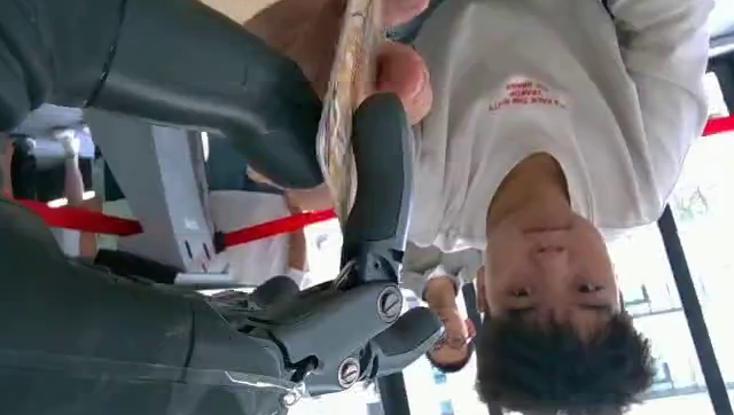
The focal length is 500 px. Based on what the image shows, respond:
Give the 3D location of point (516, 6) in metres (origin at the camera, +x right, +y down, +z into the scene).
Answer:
(0.209, -0.283, 0.694)

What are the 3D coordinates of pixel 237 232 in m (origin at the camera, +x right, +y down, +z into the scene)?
(-0.411, 0.078, 1.567)

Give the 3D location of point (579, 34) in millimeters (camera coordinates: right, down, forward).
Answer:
(292, -238, 684)

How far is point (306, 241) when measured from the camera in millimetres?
1699

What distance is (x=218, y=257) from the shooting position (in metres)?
1.485

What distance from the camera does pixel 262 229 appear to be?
61.86 inches

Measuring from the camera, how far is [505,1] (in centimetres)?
69.7

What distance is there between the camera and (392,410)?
3.159 meters

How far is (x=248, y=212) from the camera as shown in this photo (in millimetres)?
1598

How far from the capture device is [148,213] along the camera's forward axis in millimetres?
1193

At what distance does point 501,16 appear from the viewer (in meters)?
0.690

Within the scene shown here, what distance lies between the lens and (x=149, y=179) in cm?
120.5
